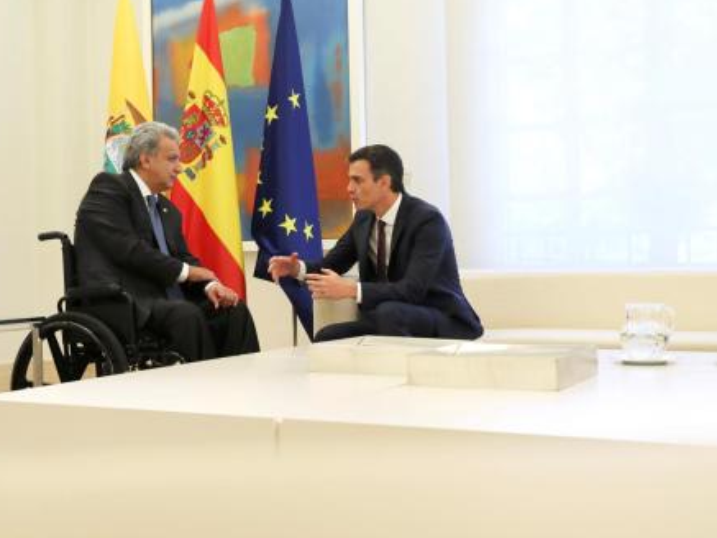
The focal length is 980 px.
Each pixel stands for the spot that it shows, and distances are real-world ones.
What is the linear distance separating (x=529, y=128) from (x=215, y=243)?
180cm

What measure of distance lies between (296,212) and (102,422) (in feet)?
9.63

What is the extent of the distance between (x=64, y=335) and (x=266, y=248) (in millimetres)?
1448

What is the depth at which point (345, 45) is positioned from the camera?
17.7ft

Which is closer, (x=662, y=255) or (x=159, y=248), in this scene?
(x=159, y=248)

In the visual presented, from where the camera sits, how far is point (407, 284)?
3.49 m

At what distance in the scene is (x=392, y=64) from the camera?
5.26 meters

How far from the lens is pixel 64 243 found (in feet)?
10.7

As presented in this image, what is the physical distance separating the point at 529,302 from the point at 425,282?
0.92m

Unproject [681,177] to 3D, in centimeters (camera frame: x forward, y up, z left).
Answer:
(483, 45, -158)

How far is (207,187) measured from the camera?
4.58m

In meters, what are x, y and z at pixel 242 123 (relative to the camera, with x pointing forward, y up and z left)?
(5.72, 0.85, 0.69)

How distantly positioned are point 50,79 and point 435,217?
11.2ft

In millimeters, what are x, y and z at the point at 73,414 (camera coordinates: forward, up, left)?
(1580, -237, 465)

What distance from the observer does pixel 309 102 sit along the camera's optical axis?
5.47 meters

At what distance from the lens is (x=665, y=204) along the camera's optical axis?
4.86m

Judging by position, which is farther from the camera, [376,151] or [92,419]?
[376,151]

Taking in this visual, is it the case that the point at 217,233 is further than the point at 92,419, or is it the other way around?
the point at 217,233

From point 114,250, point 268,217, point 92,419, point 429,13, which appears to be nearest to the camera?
point 92,419

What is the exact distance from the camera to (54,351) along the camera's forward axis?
3236mm

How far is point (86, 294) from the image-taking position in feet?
10.1

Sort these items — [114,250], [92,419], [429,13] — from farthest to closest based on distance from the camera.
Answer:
[429,13] → [114,250] → [92,419]

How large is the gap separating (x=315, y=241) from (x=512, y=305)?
932 mm
